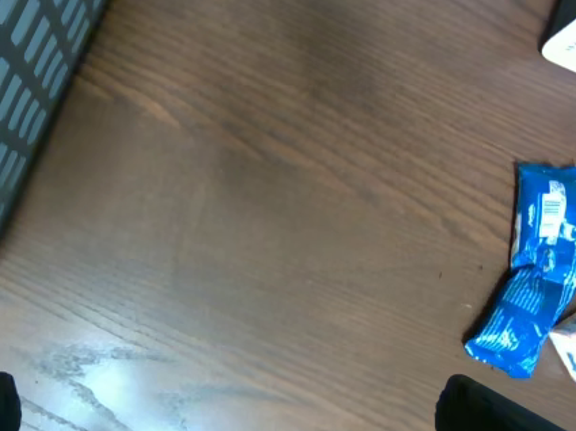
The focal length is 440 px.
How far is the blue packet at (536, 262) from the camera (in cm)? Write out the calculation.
True size ≈ 18.8 cm
Endpoints: (504, 370), (565, 168)
Size in pixels = √((565 − 504)² + (370 − 168)²) = 211 px
Distance from the camera = focal length × true size ÷ size in pixels = 440 × 18.8 ÷ 211 = 39.2 cm
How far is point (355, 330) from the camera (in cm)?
37.7
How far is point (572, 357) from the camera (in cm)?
37.5
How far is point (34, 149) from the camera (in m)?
0.338
